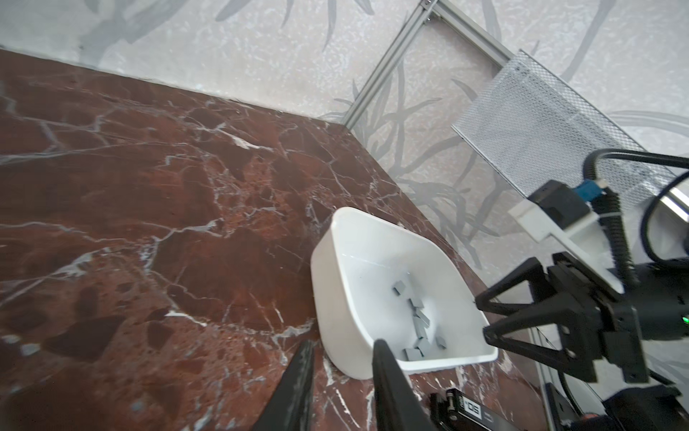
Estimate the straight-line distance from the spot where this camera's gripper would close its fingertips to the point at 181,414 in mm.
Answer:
123

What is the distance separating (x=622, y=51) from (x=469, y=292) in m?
0.587

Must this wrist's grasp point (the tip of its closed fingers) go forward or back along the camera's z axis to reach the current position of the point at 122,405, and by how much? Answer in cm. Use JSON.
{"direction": "forward", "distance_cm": 3.8}

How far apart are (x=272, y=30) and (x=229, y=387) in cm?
48.2

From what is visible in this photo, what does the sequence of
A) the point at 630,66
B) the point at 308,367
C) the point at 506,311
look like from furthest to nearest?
1. the point at 630,66
2. the point at 506,311
3. the point at 308,367

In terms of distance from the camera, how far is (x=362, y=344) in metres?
0.184

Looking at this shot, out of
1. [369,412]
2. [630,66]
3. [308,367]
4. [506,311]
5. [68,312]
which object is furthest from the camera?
[630,66]

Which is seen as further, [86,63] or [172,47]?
[172,47]

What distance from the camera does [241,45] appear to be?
399 millimetres

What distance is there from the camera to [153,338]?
15.6 centimetres

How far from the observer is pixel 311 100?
61.6 centimetres

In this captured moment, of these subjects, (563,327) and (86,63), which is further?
(86,63)

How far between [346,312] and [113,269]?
0.168 m

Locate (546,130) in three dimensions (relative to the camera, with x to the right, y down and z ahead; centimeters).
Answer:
(46.7, -18.0, 55.5)

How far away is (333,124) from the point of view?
0.668 meters

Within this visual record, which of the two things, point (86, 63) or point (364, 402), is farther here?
point (86, 63)

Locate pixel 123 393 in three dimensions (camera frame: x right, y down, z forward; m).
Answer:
(-0.123, 0.093, 0.134)

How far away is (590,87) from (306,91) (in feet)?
2.066

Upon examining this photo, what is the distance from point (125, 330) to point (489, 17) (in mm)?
833

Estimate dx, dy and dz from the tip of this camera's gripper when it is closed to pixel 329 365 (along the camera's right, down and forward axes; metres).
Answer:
(-0.012, 0.078, 0.125)

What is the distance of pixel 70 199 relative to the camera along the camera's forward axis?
6.95 inches

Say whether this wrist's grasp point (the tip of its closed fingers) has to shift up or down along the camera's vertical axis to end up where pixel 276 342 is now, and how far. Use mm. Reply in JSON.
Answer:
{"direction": "down", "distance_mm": 50}

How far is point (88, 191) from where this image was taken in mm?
187

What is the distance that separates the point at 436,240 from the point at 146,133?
57.9 cm

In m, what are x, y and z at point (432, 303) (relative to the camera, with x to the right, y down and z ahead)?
(0.140, 0.131, 0.380)

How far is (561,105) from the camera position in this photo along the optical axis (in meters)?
0.520

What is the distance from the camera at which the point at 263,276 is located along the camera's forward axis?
23.6cm
